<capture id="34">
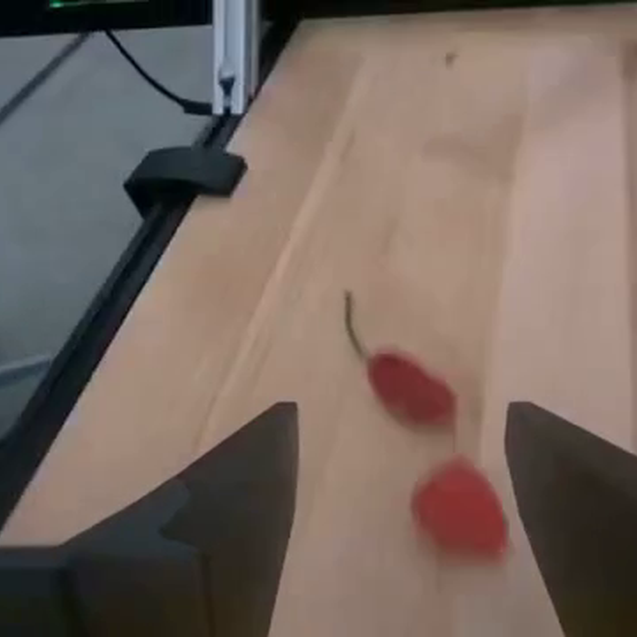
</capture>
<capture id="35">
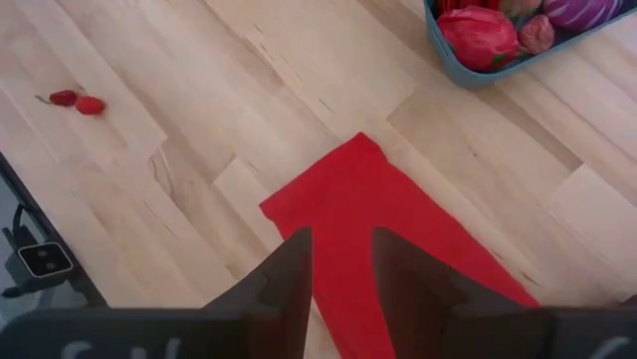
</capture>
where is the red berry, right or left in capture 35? left
